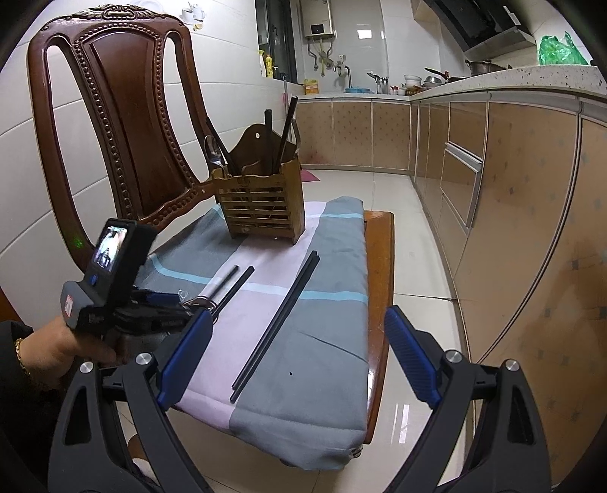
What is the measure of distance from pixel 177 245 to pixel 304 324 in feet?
1.095

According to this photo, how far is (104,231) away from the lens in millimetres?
189

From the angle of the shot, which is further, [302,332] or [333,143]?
[333,143]

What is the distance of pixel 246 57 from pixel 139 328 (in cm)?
168.3

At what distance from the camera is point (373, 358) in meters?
0.204

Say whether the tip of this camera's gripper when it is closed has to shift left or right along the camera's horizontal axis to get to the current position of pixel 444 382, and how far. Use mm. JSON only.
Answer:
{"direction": "right", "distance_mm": 49}

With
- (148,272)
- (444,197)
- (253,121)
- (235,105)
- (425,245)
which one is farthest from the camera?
(253,121)

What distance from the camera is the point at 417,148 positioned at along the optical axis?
5.179 feet

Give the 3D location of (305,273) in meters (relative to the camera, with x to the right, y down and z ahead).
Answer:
(0.007, 0.038, 0.326)

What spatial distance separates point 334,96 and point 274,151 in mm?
1985

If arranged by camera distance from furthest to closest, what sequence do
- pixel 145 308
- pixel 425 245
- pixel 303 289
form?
pixel 425 245 → pixel 303 289 → pixel 145 308

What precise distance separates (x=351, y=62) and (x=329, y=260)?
2.687m

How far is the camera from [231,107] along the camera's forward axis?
3.848 feet

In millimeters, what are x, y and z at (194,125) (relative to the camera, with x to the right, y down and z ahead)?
(-255, -289, 464)

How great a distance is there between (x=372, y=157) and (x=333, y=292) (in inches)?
84.82

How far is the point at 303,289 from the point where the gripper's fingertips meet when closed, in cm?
16.9

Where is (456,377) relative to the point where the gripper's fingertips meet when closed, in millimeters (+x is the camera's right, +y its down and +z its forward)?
(52, 8, -73)

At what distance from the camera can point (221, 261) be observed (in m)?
0.388

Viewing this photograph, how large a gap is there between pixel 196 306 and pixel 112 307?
0.481 ft

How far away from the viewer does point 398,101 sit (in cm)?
171.1

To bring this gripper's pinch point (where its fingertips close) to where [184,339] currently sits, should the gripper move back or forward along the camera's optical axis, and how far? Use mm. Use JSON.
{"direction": "back", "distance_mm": 47}

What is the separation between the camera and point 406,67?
63.45 inches

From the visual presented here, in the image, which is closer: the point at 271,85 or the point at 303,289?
the point at 303,289

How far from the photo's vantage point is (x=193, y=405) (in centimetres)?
17.2

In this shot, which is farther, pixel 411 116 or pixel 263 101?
pixel 411 116

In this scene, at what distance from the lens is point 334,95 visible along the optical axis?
6.148ft

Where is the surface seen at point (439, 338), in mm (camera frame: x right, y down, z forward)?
(464, 307, 635)
